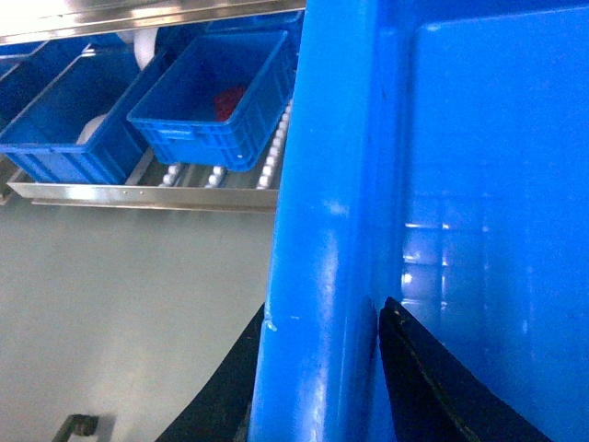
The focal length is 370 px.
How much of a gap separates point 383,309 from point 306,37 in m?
0.062

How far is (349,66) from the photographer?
76 mm

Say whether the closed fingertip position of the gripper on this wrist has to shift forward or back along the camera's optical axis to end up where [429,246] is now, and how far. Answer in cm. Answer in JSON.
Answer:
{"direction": "forward", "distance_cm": 11.4}

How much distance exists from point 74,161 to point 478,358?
3.268ft

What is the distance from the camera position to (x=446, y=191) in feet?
0.721

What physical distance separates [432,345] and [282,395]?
3.2 cm

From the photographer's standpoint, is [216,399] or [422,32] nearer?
[216,399]

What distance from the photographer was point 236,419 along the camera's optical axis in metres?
0.063

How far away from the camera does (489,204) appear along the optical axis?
21.3cm

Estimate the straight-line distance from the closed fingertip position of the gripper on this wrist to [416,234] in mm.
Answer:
132

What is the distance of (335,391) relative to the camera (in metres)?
0.069

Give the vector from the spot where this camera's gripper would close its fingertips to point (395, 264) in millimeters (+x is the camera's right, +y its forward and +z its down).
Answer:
(43, 106, -3)

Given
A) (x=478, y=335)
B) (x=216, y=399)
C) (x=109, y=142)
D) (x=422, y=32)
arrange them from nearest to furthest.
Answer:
(x=216, y=399) < (x=478, y=335) < (x=422, y=32) < (x=109, y=142)

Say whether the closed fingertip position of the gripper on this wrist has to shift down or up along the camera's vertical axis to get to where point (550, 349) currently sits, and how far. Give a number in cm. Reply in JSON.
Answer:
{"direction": "down", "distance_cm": 3.8}

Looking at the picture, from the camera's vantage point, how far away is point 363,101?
74 mm

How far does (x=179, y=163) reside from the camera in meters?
0.961

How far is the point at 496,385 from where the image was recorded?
6.85 inches

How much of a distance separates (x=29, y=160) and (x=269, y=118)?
2.002 feet

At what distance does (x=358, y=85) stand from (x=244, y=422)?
0.068m

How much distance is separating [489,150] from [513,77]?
51 mm

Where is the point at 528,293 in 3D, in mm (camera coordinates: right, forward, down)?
(120, 196, 34)

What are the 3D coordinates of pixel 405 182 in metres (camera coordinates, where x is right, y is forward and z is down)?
(0.063, 0.225, -0.028)

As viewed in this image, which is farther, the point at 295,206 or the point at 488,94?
the point at 488,94

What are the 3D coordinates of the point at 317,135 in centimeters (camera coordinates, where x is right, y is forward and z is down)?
(0.3, 7.3, -1.8)

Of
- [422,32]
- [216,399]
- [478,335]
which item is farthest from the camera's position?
[422,32]

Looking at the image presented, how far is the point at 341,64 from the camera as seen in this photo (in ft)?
0.250
